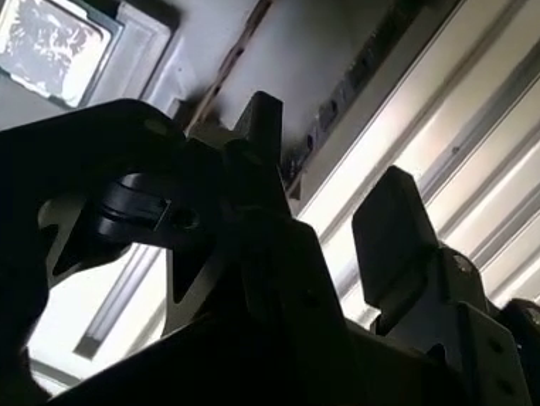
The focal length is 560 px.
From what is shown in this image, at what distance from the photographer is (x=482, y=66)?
0.192m

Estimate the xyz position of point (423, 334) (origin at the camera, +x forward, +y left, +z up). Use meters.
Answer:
(0.104, -0.029, -0.024)

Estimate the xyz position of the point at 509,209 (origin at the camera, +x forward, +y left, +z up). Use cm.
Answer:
(22.1, -9.7, -0.3)

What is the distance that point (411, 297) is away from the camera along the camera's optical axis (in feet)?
0.375

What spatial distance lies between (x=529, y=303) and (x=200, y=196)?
71mm

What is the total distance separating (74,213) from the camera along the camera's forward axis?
0.089 metres

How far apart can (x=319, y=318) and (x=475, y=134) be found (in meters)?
0.152

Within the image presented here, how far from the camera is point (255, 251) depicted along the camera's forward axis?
90mm

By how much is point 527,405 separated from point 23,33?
0.569ft

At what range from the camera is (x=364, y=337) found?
87 millimetres

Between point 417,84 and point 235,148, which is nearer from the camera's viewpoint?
point 235,148

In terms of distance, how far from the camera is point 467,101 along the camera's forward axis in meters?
0.200

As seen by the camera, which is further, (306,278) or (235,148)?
(235,148)

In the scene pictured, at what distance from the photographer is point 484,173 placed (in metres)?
0.214

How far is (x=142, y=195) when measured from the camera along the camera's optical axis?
0.319 ft

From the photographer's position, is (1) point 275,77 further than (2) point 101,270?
No

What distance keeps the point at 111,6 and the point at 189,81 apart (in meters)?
0.034

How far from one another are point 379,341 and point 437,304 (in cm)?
2.2

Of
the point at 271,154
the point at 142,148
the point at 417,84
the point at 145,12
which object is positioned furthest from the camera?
the point at 417,84

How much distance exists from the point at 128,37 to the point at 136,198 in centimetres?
10.1

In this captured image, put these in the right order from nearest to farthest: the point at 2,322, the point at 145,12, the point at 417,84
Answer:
the point at 2,322 → the point at 145,12 → the point at 417,84

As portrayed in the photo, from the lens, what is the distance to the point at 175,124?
0.112 metres

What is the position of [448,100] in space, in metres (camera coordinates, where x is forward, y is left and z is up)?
(0.200, -0.065, 0.038)
